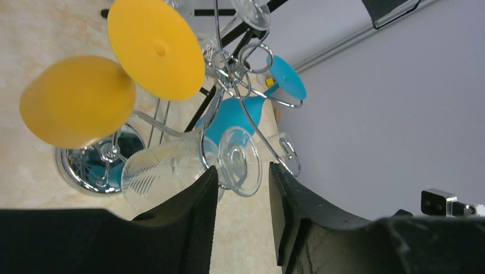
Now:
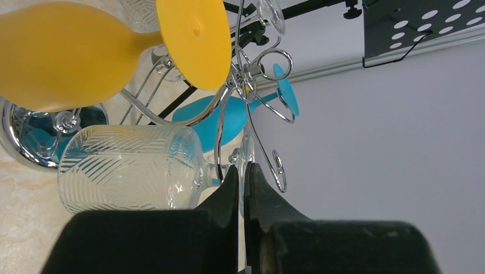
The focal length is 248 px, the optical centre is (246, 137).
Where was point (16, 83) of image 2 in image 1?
[51, 131]
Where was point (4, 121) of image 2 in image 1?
[64, 163]
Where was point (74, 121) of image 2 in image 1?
[115, 150]
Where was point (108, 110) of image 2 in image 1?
[143, 134]
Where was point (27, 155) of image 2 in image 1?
[87, 187]
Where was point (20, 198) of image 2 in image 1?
hidden
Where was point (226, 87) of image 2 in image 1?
[219, 90]
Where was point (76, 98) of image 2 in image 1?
[94, 132]
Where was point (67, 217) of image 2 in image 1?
hidden
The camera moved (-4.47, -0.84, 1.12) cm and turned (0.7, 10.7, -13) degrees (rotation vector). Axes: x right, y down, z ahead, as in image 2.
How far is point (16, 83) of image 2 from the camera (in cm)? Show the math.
In image 1: (51, 131)
Lens distortion: small
Corrected for the turn = (51, 131) rotated by (-0.7, -10.7, 13) degrees = (-29, 75)
Parallax in x = -29 - 16 = -45 px
Pixels from centre = -29 - 246 = -275 px
Depth = (focal length × move right - pixels from centre × move ahead) / parallax = (248 × (-4.47) - (-275) × 1.12) / (-45) = (-1108.56 - (-308)) / (-45) = -800.56 / (-45) = 17.8 cm
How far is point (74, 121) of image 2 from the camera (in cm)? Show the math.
In image 1: (115, 150)
Lens distortion: small
Corrected for the turn = (115, 150) rotated by (-0.7, -10.7, 13) degrees = (49, 116)
Parallax in x = 49 - 74 = -25 px
Pixels from centre = 49 - 246 = -197 px
Depth = (focal length × move right - pixels from centre × move ahead) / parallax = (248 × (-4.47) - (-197) × 1.12) / (-25) = (-1108.56 - (-220.64)) / (-25) = -887.92 / (-25) = 35.5 cm
